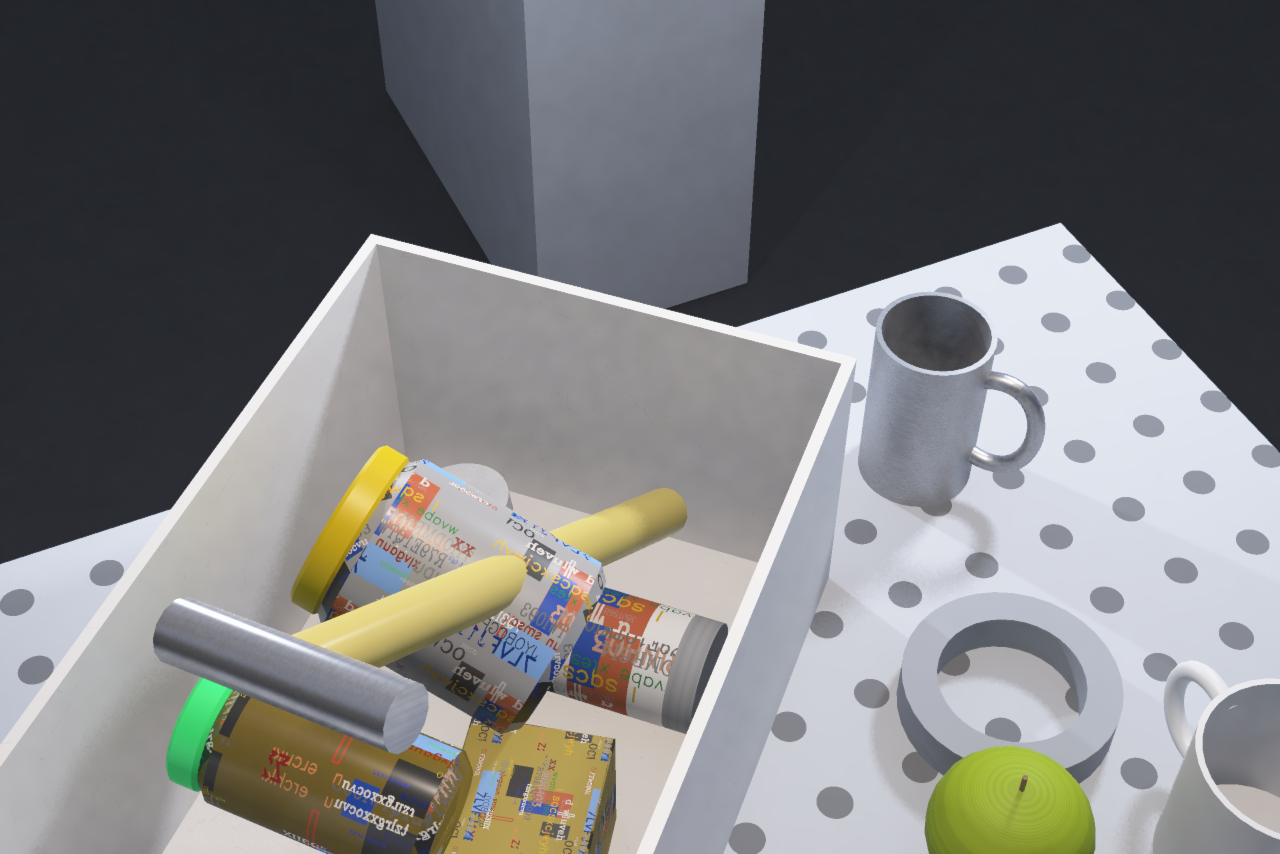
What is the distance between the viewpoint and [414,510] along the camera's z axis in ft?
2.552

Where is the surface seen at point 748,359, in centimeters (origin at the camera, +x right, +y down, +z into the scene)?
(5.3, -3.3, 88.0)

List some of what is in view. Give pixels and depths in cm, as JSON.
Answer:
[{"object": "hammer", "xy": [384, 632], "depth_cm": 69.5}, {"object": "mug", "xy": [1231, 762], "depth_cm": 87.7}]

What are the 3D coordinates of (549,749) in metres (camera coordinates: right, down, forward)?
(-0.042, 0.148, 0.821)

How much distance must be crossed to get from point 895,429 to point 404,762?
366 millimetres

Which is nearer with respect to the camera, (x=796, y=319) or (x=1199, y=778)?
(x=1199, y=778)

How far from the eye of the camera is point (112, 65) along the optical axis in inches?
108.65

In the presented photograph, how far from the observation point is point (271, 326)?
7.749ft

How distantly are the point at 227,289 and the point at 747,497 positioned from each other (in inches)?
62.90

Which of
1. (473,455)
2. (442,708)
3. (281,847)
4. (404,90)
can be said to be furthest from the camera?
(404,90)

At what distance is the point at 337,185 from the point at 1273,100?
1.410 m

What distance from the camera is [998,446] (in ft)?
3.455

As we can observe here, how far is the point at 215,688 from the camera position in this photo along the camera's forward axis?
75.4 centimetres

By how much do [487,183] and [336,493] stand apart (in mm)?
1420

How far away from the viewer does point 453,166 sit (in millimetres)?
2469

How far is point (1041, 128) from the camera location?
2.658m

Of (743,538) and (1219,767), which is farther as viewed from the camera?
(743,538)

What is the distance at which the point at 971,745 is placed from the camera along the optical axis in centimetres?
88.3
